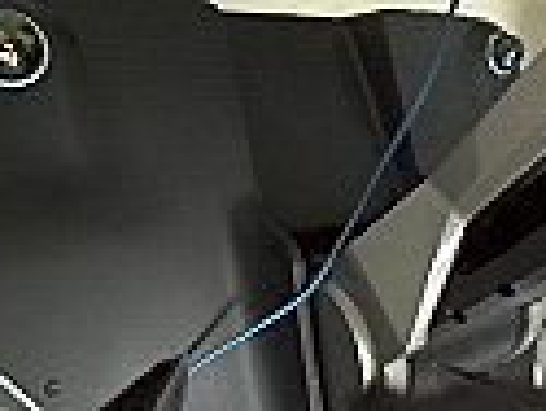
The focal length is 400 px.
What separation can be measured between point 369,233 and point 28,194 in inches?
9.18

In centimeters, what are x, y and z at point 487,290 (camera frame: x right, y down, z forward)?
(11.5, 4.6, 22.2)

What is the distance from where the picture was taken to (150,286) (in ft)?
0.937

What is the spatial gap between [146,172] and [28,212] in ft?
0.276

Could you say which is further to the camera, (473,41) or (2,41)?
(473,41)

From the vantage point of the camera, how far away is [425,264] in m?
0.246

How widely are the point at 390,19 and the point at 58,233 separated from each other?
40.1 cm

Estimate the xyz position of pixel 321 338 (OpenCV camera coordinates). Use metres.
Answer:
(0.033, 0.094, 0.282)

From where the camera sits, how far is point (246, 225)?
0.316 m

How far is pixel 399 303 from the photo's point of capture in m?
0.254

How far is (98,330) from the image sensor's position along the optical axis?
27.0 cm

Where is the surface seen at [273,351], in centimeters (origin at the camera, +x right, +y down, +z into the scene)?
(0.0, 11.0, 29.8)

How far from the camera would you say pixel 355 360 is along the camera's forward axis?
260 mm

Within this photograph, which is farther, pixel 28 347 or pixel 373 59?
pixel 373 59

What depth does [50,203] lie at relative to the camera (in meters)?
0.266

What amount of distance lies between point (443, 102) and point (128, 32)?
0.347m

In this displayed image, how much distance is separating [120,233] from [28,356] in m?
0.098

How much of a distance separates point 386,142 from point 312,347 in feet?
0.852

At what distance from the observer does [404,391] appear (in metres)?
0.270

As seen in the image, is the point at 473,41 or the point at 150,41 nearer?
the point at 150,41

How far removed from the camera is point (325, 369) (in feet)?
0.923
